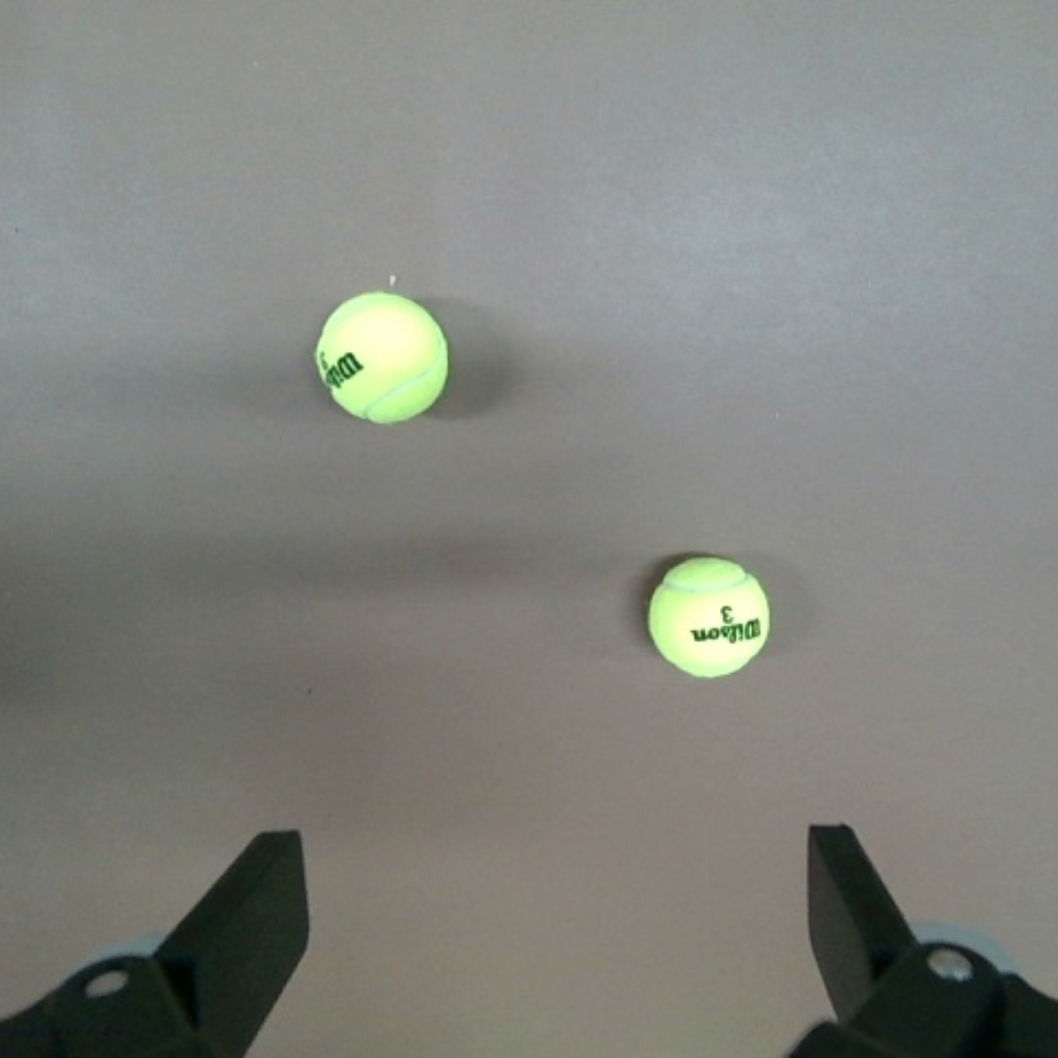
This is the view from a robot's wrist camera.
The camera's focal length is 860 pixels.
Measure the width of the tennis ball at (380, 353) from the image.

7 centimeters

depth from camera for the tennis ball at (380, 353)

42 centimeters

